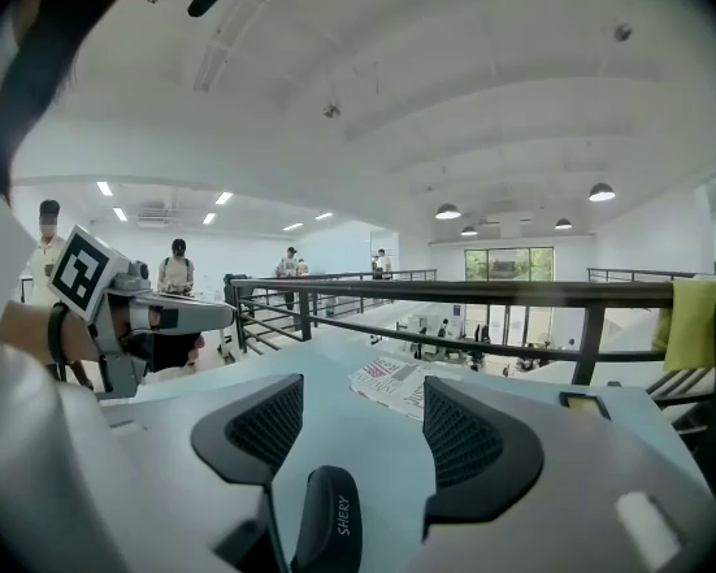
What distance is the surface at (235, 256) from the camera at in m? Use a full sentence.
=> The surface at (235, 256) appears at a camera distance of 5.82 meters.
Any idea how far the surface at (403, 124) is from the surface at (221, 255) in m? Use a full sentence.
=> The real-world distance between the surface at (403, 124) and the surface at (221, 255) is approximately 6.18 meters.
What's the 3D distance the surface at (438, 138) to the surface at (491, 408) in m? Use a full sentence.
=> The estimated distance from the surface at (491, 408) to the surface at (438, 138) is 4.35 meters.
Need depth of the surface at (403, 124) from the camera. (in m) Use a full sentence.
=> In camera coordinates, the surface at (403, 124) has a depth of 2.79 meters.
